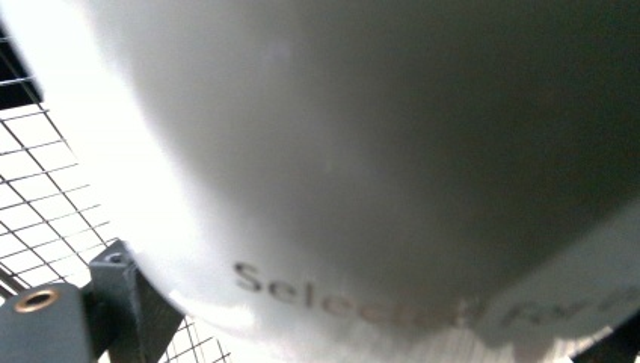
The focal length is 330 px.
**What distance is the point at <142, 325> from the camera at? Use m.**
0.067 meters

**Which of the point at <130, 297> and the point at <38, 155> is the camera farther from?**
the point at <38, 155>

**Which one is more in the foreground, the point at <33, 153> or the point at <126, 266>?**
the point at <126, 266>

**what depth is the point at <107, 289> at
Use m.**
0.065 meters

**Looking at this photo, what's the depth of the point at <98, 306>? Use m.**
0.064 meters

